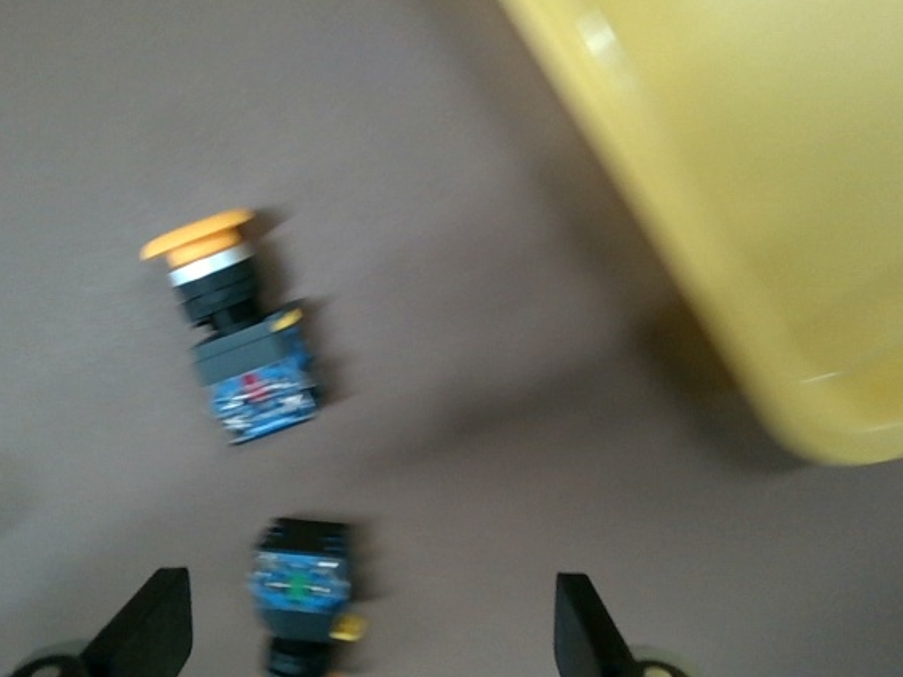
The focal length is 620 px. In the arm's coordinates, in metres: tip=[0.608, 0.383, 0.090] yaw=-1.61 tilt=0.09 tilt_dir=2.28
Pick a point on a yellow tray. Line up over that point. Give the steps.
Yellow tray: at (753, 103)
Spot straight below the gripper: (406, 462)
Gap right in the image ≈ 0.127 m
Gap up in the image ≈ 0.137 m
Image right, in the arm's axes = (cos(yaw), sin(yaw)) = (cos(-1.61), sin(-1.61)) = (-0.039, -0.999)
Image up, in the arm's axes = (-sin(yaw), cos(yaw)) = (0.999, -0.039)
Move = gap right × image right + gap up × image up = 0.127 × (-0.039, -0.999) + 0.137 × (0.999, -0.039) = (0.132, -0.132) m
New position = tip + move = (0.608, 0.383) + (0.132, -0.132) = (0.740, 0.251) m
Length of the move = √(0.132² + (-0.132)²) = 0.187 m
Lined up to begin with (within 0.02 m)? 0.187 ≥ 0.02, so no
